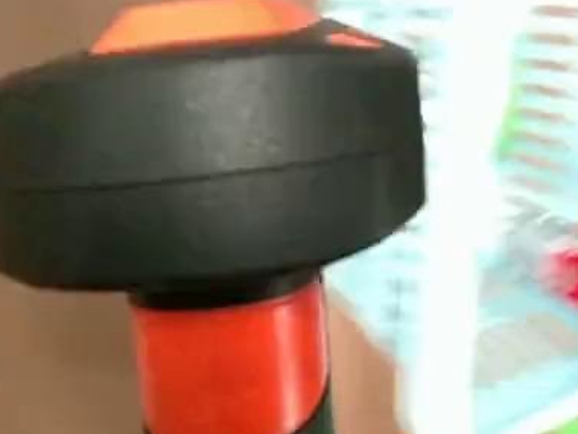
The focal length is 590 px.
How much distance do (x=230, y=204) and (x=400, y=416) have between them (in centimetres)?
58.1

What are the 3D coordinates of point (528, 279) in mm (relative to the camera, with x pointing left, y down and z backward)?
(-202, 53, -488)

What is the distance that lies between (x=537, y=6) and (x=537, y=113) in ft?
0.26

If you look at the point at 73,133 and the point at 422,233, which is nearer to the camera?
the point at 73,133

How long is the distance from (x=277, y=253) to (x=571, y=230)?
43.2 centimetres

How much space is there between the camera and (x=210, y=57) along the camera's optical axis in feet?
0.24

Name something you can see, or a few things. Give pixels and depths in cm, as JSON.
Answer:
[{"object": "scanner", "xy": [203, 160], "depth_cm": 7.3}]

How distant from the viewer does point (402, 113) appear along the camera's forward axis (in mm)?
84

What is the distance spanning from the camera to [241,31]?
0.314 feet

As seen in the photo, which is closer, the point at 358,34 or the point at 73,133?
the point at 73,133

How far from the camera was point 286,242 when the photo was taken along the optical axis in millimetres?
77

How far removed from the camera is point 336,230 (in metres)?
0.08

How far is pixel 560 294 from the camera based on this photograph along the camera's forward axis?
462 mm

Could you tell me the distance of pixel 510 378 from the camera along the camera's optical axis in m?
0.40

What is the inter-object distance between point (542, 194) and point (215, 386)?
42.9 centimetres

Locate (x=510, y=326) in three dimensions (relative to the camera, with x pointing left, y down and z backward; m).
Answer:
(-0.173, 0.086, -0.451)

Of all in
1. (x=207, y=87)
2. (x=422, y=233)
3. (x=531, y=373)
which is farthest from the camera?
(x=531, y=373)

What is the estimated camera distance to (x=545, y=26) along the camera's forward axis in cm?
43.3
